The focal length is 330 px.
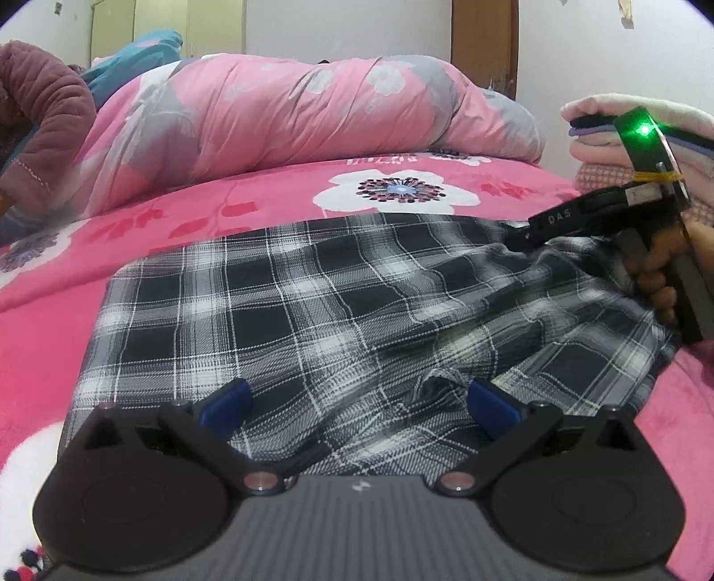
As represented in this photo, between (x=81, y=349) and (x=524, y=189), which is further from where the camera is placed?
(x=524, y=189)

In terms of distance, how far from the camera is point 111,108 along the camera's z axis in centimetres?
39.2

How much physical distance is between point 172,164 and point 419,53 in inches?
99.67

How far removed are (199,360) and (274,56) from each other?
8.352 feet

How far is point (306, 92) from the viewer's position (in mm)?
534

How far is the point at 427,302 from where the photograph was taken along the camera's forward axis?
20.2 centimetres

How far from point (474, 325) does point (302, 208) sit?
29.5 centimetres

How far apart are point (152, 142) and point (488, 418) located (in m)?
0.589

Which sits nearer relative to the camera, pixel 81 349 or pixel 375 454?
pixel 375 454

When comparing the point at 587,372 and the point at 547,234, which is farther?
the point at 547,234

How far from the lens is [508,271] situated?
0.779 ft

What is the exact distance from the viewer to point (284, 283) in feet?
0.723

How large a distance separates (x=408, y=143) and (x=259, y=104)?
0.358 meters

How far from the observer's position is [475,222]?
0.286 meters

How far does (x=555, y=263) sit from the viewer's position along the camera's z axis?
9.04 inches

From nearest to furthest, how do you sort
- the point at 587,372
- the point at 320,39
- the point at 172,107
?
the point at 587,372, the point at 172,107, the point at 320,39

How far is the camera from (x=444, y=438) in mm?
114

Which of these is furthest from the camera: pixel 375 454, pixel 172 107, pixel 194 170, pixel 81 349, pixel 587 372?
pixel 194 170

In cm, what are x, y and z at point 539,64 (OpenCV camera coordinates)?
(105.4, -141.3, 136.0)

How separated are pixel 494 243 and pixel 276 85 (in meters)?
0.487

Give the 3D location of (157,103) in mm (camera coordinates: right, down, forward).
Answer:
(-345, -341, 408)

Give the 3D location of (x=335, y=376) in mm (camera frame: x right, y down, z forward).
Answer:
(-11, 32, 146)

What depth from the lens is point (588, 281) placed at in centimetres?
21.7
